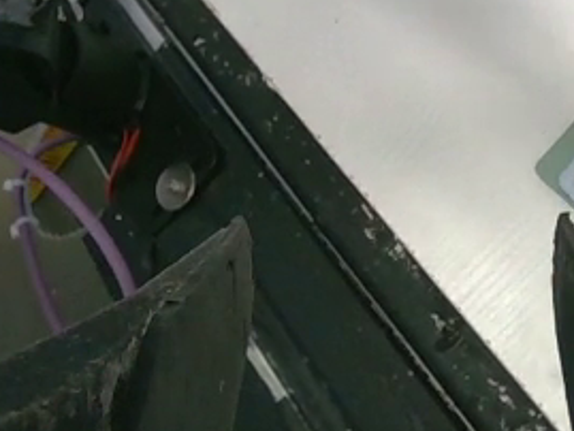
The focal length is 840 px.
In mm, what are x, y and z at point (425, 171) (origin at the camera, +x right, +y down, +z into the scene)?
(70, -22, 421)

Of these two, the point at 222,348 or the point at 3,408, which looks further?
the point at 222,348

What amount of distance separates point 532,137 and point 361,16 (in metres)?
0.133

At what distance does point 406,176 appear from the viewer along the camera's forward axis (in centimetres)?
42.8

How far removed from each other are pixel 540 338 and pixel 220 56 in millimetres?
270

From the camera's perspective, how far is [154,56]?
1.847 ft

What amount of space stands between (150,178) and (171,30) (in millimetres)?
101

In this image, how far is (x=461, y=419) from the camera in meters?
0.387

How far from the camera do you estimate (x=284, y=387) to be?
0.447 meters

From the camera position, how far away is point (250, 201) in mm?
489

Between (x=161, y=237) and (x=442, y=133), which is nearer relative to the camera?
(x=442, y=133)

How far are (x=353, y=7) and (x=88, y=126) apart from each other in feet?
0.592

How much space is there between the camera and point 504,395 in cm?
37.5

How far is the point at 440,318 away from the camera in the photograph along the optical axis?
40.3 cm

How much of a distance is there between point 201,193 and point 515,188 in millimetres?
200

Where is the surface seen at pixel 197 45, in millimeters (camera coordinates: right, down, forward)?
(-56, -108, 542)

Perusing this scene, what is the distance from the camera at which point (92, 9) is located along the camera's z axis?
1.970ft

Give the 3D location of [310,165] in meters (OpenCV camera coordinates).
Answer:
(0.014, -0.028, 0.469)

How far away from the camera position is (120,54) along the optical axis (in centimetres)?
54.2

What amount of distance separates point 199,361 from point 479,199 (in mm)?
301

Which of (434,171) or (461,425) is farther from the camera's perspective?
(434,171)

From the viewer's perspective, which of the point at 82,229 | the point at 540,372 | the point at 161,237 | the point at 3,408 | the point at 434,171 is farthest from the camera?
the point at 82,229

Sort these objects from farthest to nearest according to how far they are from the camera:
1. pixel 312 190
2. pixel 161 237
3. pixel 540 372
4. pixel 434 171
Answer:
pixel 161 237, pixel 312 190, pixel 434 171, pixel 540 372
